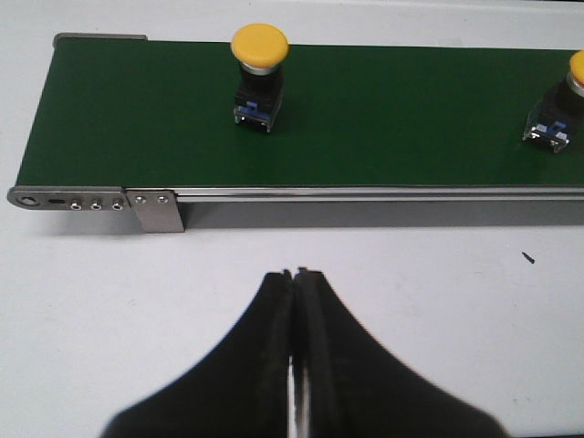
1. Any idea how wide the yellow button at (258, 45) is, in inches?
1.5
